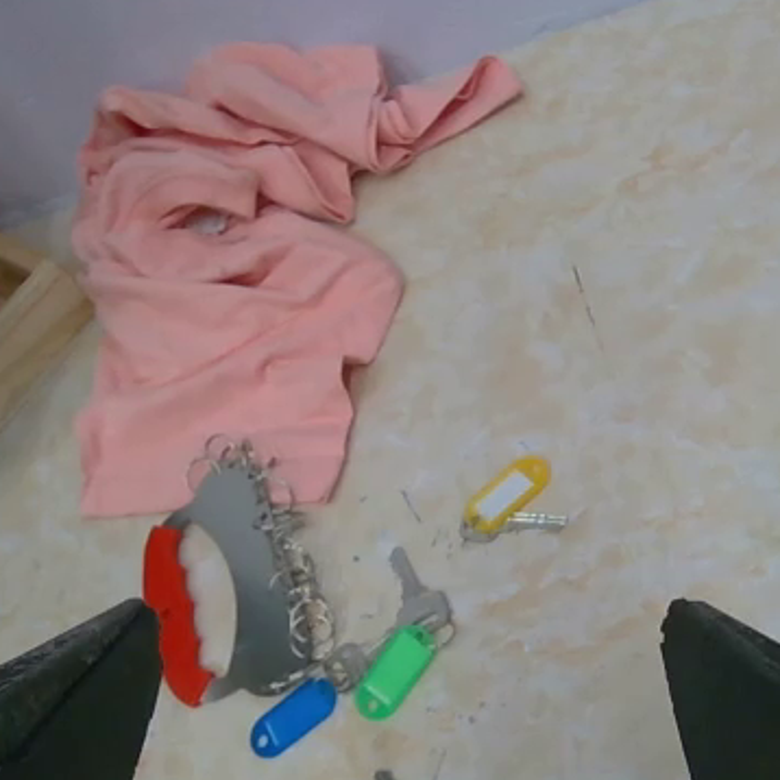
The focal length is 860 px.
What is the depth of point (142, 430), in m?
0.532
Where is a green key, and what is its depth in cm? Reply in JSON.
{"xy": [406, 656], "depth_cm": 39.6}
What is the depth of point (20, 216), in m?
0.769
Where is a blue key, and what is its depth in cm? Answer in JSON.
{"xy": [290, 722], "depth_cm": 40.4}
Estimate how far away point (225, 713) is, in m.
0.424
